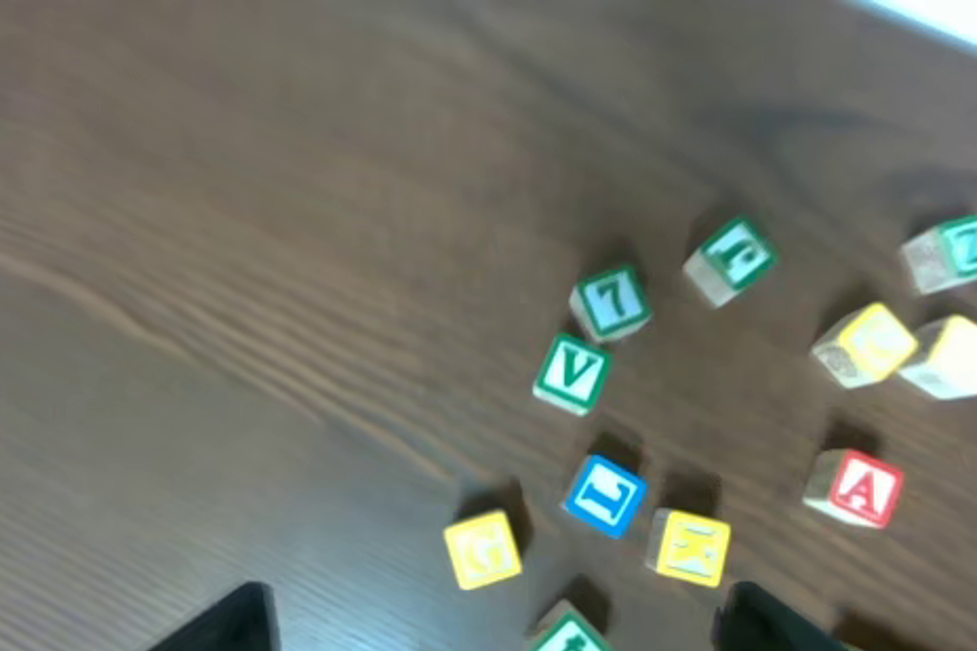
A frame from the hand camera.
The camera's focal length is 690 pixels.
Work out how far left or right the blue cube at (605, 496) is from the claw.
Right 5.5 cm.
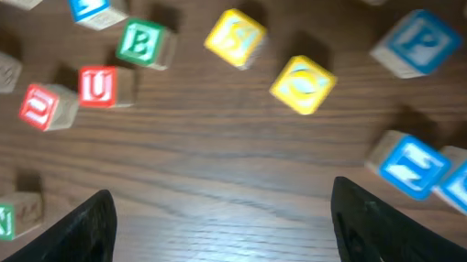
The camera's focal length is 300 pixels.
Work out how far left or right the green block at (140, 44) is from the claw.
Left 5.5 cm.
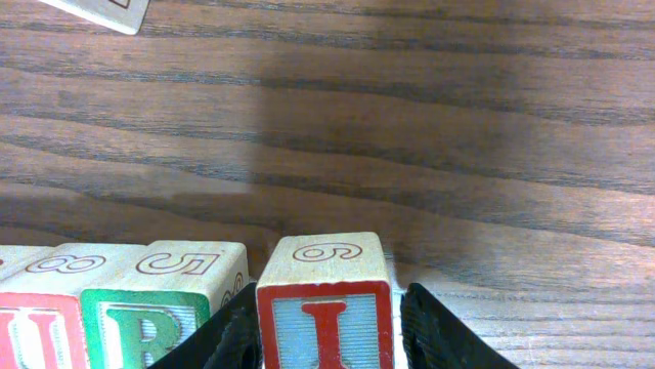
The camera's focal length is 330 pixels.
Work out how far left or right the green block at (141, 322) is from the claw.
Left 4.1 cm.
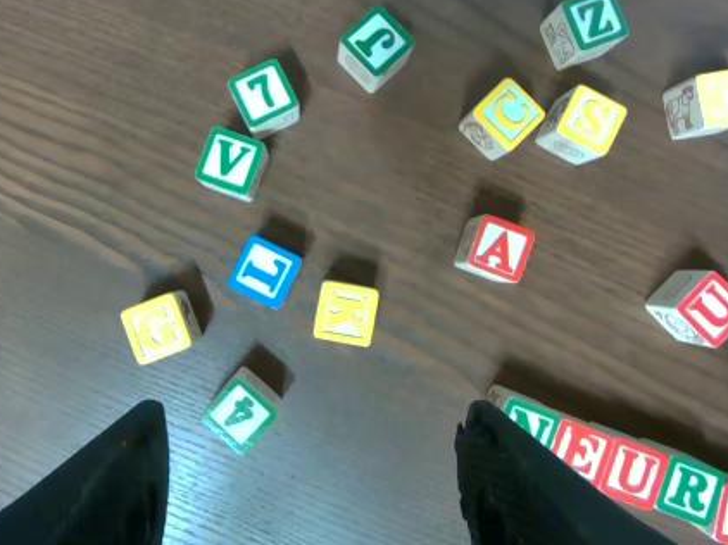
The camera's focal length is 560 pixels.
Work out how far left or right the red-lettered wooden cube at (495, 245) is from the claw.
Right 9.9 cm.
